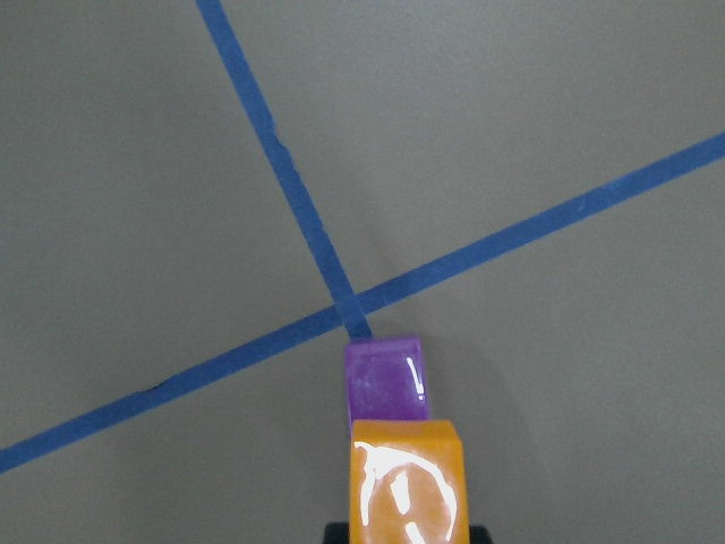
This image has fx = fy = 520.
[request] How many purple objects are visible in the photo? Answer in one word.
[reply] One
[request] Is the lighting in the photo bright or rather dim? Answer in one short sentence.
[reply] The lighting is rather dim.
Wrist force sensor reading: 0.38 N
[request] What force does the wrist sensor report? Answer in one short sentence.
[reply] The wrist sensor reports a force of 0.38 N.
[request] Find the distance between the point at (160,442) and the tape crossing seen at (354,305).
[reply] about 108 millimetres
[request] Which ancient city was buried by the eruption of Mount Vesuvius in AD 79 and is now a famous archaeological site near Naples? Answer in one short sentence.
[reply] The city was Pompeii.
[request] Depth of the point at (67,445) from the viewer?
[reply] about 240 millimetres
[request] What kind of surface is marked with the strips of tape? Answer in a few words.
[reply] A plain grey, flat surface
